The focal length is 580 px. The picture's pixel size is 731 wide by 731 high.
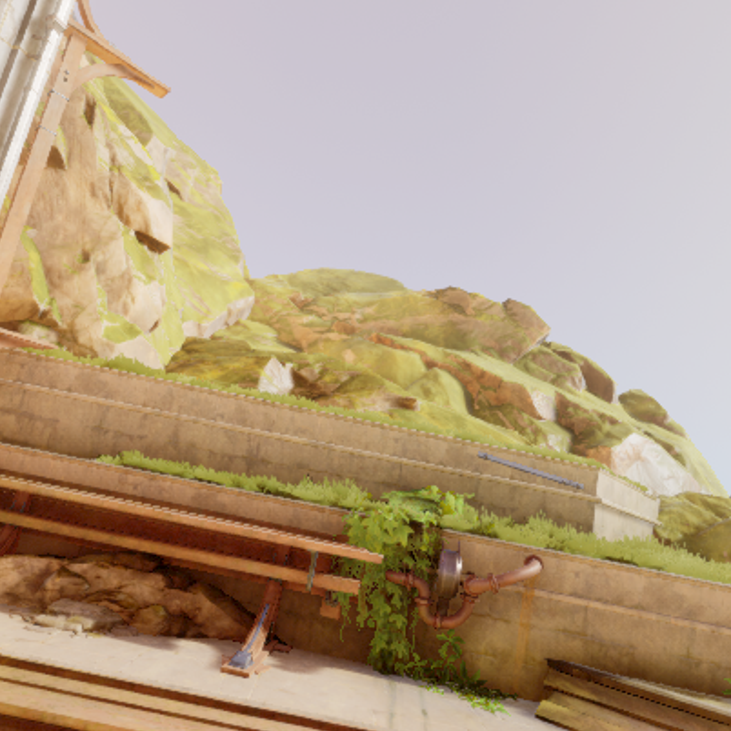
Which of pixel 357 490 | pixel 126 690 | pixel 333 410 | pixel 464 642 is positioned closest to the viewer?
pixel 126 690

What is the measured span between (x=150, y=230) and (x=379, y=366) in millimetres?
7933

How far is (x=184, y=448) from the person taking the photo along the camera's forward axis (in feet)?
32.0

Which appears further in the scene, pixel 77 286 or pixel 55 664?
pixel 77 286

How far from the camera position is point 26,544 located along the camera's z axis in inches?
337

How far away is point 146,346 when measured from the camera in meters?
13.2

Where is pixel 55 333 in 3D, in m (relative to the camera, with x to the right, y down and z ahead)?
(-6.56, -0.67, 12.09)

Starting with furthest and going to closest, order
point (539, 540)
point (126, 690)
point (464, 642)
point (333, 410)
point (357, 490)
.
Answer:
point (333, 410)
point (357, 490)
point (539, 540)
point (464, 642)
point (126, 690)

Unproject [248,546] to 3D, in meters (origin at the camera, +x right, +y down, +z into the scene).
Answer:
(-1.71, 2.62, 8.39)

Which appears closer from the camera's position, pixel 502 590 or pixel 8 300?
pixel 502 590

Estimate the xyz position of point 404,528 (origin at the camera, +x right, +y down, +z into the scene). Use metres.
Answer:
(0.54, 2.29, 8.25)

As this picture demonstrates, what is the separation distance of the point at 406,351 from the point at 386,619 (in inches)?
478

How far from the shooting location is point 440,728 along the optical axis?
6.14m

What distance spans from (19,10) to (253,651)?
368 inches

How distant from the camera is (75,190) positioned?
43.5ft

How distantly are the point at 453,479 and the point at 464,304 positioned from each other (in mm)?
14061

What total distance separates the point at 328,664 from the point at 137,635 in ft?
8.05

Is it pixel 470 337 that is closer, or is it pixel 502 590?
pixel 502 590

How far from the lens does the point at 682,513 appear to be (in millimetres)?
14335

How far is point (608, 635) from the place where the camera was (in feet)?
26.2

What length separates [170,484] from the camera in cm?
869

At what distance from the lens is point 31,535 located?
8.58 m

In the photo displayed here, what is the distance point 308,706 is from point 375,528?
263 cm
